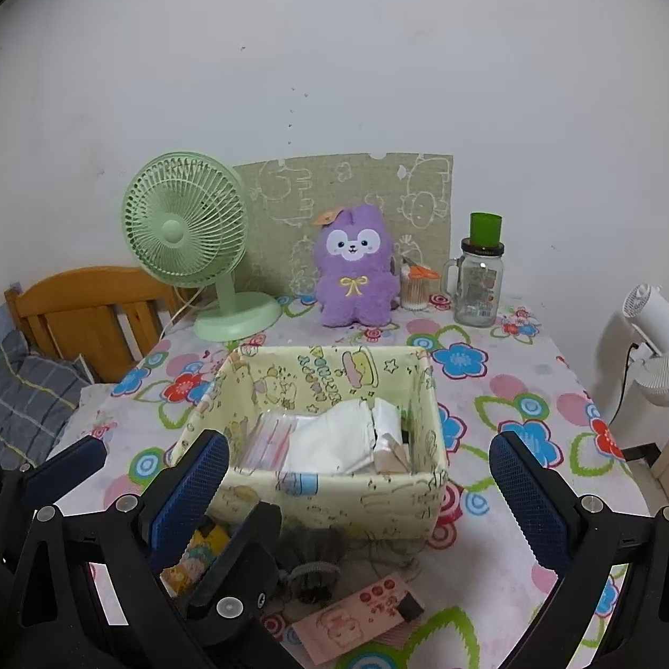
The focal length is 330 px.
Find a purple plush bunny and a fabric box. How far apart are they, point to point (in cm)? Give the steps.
Purple plush bunny: at (353, 249), depth ≈ 52.7 cm
Fabric box: at (258, 379), depth ≈ 33.5 cm
Offset across the image ≈ 21.5 cm
Depth offset = 52.7 - 33.5 = 19.2 cm
Distance = √(offset across the image² + depth offset²) = √(21.5² + 19.2²) = 28.8 cm
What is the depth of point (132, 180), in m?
0.35
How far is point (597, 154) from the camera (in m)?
0.46
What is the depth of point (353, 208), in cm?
56.7
